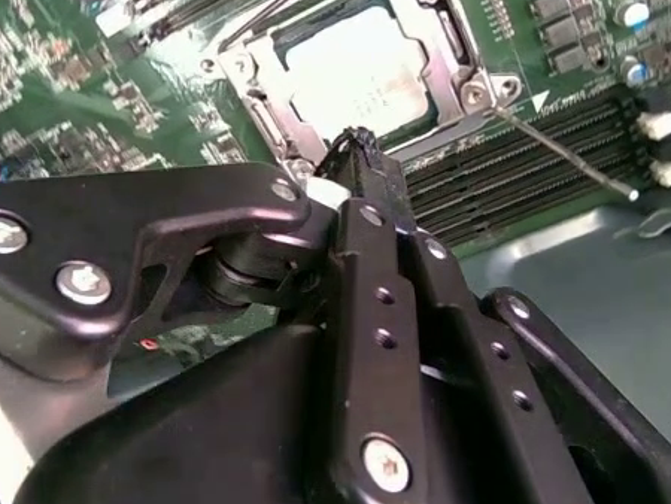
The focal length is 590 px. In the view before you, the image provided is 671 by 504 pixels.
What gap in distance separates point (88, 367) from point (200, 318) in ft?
0.13

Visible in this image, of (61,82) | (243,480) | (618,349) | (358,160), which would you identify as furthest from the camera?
(61,82)

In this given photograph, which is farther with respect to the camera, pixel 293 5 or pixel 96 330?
pixel 293 5

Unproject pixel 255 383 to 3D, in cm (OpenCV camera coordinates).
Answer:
(-1.0, 1.7, 7.8)

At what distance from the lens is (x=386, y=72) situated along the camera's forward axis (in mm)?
204

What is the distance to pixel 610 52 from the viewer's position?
20.6cm

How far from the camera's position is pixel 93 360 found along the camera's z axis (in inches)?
2.87

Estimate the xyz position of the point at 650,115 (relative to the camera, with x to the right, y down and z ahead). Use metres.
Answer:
(0.109, -0.047, 0.203)

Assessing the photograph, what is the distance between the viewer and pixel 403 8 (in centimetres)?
19.2

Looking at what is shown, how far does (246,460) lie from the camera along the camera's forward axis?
6.8cm

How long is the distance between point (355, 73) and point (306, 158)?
38 millimetres

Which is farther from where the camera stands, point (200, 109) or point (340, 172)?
point (200, 109)

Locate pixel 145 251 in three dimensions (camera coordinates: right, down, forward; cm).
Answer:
(-2.8, 0.0, 8.7)

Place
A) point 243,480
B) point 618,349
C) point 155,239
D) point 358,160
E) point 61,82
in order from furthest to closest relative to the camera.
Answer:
point 61,82 → point 618,349 → point 358,160 → point 155,239 → point 243,480

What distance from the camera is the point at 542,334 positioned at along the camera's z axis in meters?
0.12

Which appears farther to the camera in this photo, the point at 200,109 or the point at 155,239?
the point at 200,109

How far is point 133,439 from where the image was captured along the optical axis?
63mm

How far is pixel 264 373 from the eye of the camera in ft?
0.26

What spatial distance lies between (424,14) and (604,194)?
0.10m

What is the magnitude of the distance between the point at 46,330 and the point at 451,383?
0.197 feet

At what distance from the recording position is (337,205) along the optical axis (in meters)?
0.13

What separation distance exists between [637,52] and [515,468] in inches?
7.21
